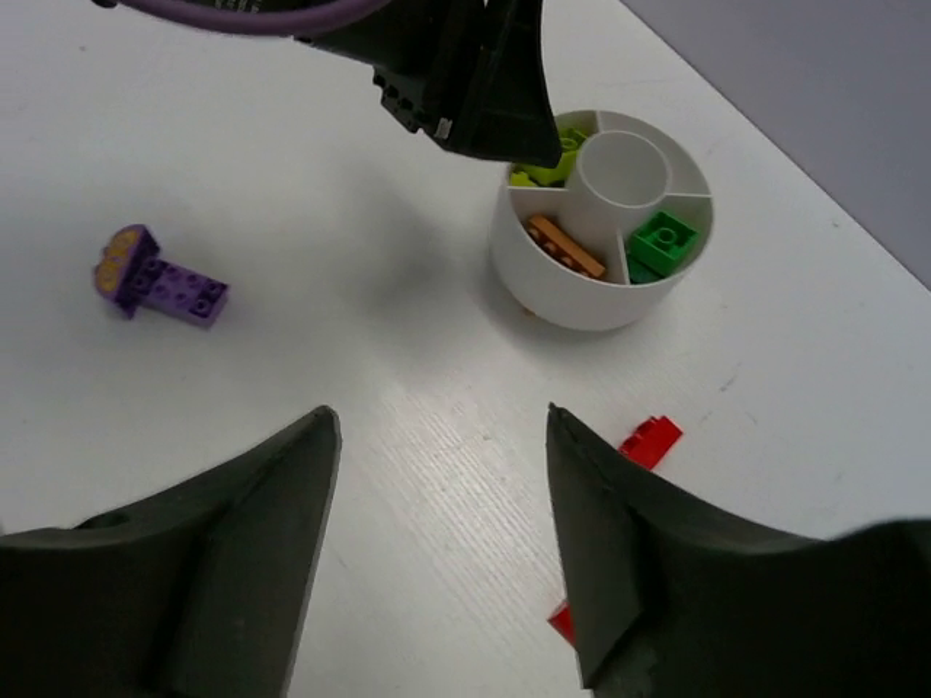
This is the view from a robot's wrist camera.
**Question:** If the red lego at 658,435 stays put, which way does the purple lego at 131,275 go to reach it, right or left?
**Answer:** right

**Question:** Up or down in the image: which way must the red lego at 658,435 move to reach the purple lego at 131,275?
**Answer:** up

**Question:** If we drive the gripper forward 8 inches, do the fingertips stop short of the point where they'd be even with the red lego at 658,435?
**Answer:** no

